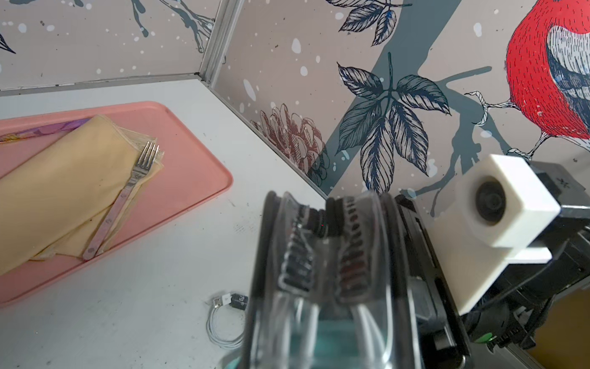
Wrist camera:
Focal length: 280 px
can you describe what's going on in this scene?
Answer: a robot gripper is over a white surface, with a pink tray on the left holding a fork and some folded yellowish cloth or napkins. a small coiled cable lies on the surface too. the walls behind are decorated with leaves, a pinecone and a red bird.
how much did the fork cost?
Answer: can't tell from the photo.
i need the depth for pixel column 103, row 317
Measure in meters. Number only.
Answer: 0.389
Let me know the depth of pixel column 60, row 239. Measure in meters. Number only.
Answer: 0.411
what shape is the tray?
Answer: it looks like a rectangle with rounded corners.
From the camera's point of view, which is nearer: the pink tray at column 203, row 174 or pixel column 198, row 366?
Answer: pixel column 198, row 366
